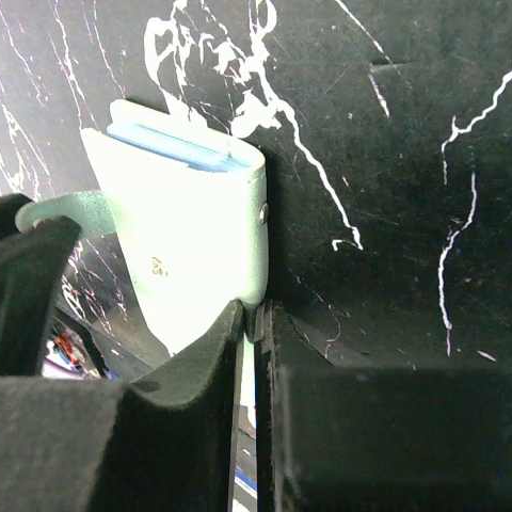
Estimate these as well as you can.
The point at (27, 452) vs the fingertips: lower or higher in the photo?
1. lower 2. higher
1

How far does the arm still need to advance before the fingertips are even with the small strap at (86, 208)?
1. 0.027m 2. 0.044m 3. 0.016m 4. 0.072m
2

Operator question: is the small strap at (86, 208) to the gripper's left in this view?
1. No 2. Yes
2

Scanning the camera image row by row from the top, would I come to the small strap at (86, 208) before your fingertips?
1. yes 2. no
1

